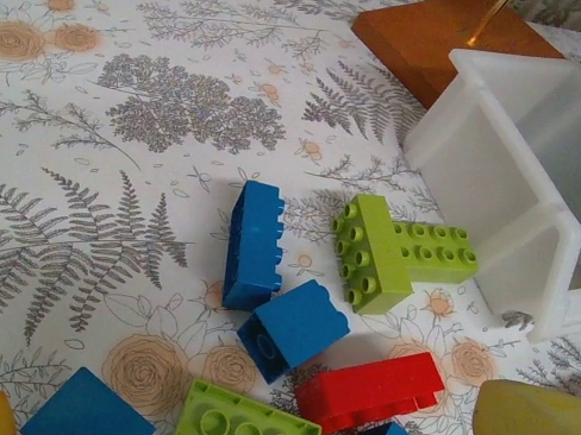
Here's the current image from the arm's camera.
is the claw on the left of the white container at (516, 180)? Return a boolean.
Answer: True
Assuming the gripper stays put, which way should the red brick at (369, 390) be moved to align with it? Answer left or right.
Answer: Left
Is advancing the gripper 500 millimetres too little to take its fingertips up to the white container at (516, 180)? Return a boolean.
Answer: False
In screen terms, is the white container at (516, 180) up or down from the red brick at (369, 390)?
Answer: Up
